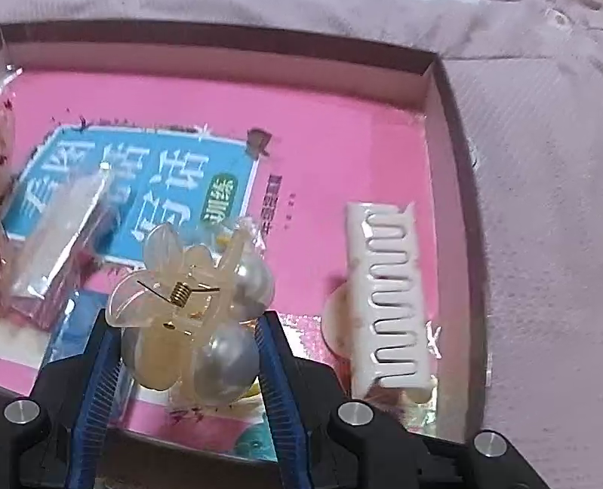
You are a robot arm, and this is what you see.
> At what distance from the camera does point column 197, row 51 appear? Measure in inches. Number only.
10.4
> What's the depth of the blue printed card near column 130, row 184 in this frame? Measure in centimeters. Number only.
21.6
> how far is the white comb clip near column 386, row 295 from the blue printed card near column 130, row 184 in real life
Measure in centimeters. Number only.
13.6
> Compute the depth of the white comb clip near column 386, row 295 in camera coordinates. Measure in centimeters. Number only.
15.6
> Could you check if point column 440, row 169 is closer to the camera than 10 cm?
No
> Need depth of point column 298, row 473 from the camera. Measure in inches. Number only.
2.8
